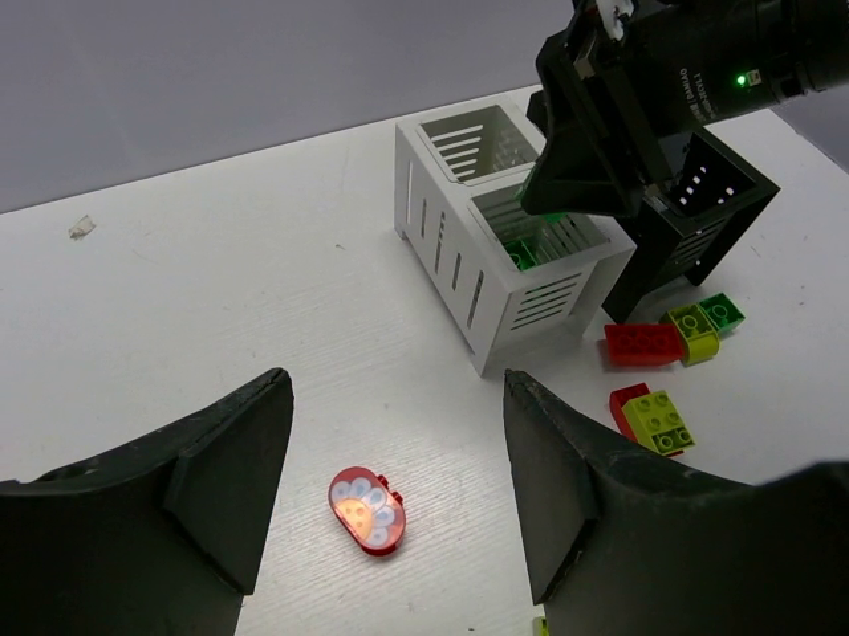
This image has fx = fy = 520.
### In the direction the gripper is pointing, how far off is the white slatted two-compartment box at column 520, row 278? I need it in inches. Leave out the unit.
6.5

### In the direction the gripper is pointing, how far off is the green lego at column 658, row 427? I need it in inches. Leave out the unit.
4.2

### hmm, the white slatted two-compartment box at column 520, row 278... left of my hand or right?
right

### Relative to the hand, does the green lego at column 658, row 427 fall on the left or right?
right

